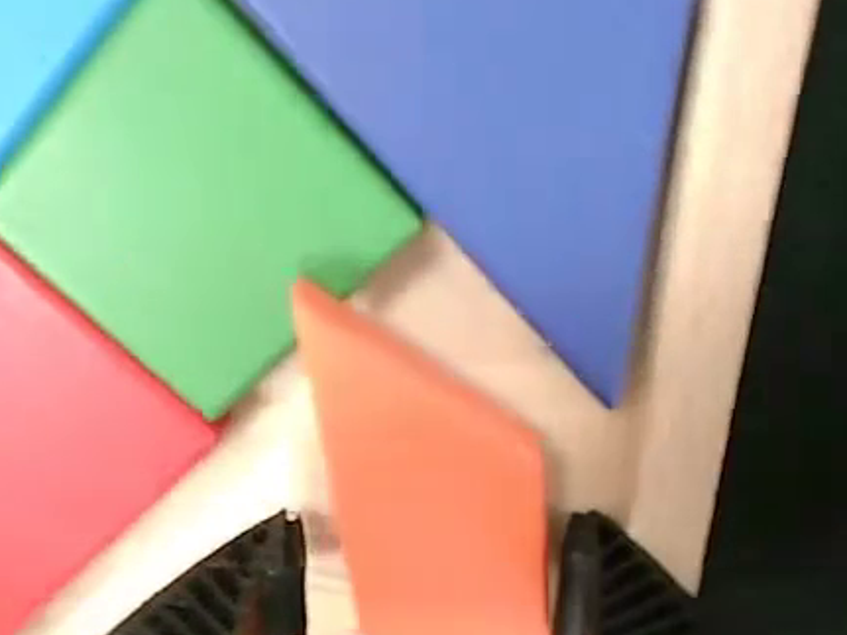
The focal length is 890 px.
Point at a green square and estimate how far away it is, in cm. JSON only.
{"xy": [185, 213], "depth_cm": 10.0}
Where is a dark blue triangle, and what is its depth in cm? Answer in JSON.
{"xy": [529, 107], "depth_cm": 9.4}
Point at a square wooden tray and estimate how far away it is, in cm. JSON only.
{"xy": [745, 264], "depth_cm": 10.2}
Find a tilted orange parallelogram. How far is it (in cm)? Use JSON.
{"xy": [431, 529], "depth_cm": 12.1}
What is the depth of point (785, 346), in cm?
11.1
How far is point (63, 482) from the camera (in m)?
0.119
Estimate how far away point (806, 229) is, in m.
0.105
